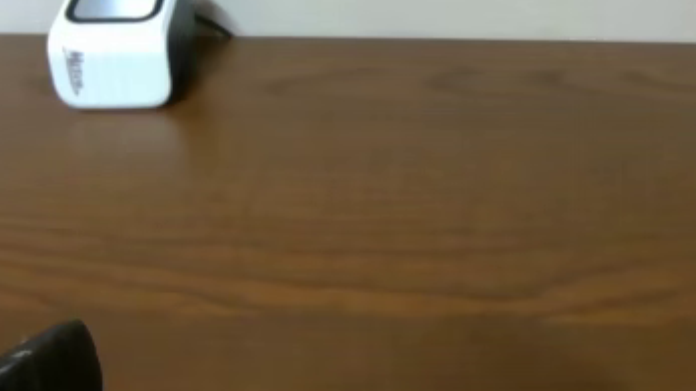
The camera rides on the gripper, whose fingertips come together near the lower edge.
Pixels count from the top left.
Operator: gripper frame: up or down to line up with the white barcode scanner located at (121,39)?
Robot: It's down in the gripper's frame.
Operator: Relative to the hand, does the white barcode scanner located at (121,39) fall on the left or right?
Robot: Pretty sure it's left.
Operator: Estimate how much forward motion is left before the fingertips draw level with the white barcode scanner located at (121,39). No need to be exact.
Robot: 38cm.
